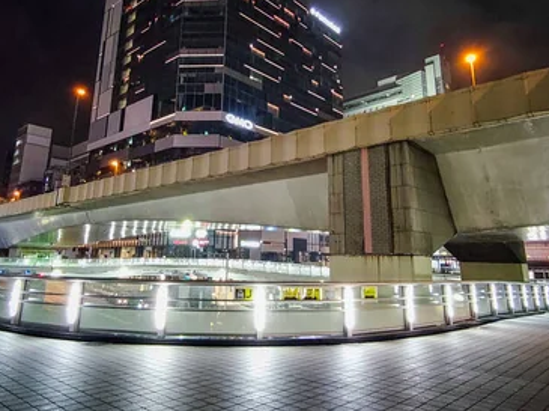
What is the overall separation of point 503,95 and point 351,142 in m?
6.12

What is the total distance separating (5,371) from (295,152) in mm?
15367

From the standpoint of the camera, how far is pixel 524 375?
8167 millimetres

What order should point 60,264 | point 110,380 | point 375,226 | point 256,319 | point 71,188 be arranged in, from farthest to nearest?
point 60,264 > point 71,188 > point 375,226 > point 256,319 > point 110,380

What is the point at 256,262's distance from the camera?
160 feet

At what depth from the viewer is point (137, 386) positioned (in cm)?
670

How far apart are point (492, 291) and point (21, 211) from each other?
41.9m

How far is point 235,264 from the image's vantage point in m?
48.9

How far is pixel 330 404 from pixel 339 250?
11750 mm

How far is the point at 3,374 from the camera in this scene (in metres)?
6.99

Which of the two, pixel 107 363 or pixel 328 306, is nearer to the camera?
pixel 107 363

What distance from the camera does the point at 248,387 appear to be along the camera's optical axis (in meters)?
6.89

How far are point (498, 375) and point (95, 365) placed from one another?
294 inches

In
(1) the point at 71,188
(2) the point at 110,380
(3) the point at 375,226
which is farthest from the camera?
(1) the point at 71,188

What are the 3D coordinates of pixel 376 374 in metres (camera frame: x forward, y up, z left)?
(7.92, -3.00, -1.84)

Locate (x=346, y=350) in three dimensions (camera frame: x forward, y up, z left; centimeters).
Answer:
(1011, -331, -167)

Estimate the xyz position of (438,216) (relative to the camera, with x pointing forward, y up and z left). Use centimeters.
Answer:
(1834, -35, -719)

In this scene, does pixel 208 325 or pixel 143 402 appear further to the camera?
pixel 208 325

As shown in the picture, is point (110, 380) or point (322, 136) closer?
point (110, 380)

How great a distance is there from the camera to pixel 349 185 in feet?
59.6

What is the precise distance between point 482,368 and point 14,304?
37.9ft

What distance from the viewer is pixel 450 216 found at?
63.6ft

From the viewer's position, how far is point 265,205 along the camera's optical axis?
2663 centimetres
